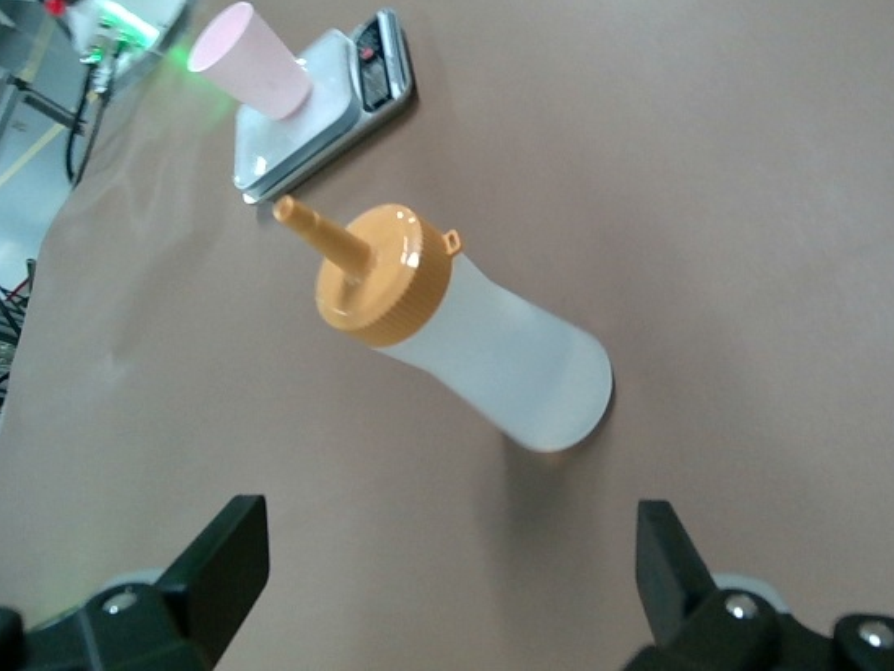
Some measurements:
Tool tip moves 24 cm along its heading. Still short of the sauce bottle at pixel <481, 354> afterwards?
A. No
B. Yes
A. No
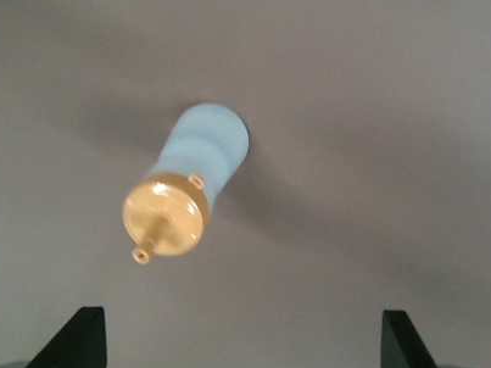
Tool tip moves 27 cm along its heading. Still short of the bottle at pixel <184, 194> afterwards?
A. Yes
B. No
B. No
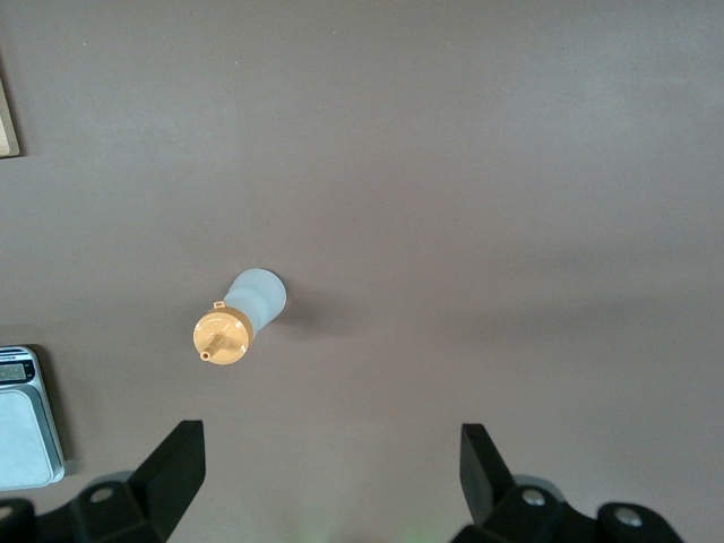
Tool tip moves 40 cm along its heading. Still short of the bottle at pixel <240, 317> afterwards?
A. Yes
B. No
B. No
